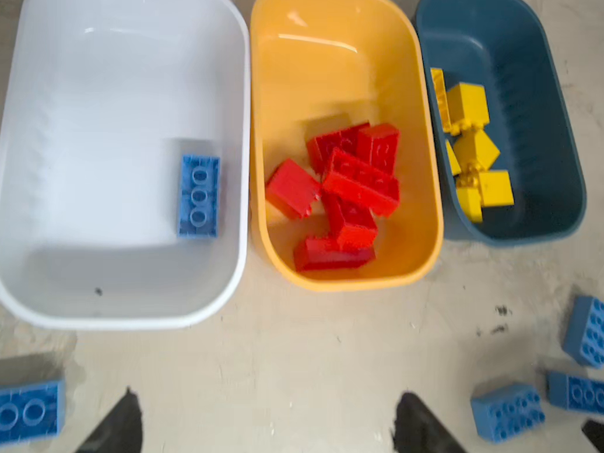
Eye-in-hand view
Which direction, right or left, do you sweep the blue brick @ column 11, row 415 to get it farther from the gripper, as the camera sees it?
left
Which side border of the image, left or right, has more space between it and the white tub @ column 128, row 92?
right
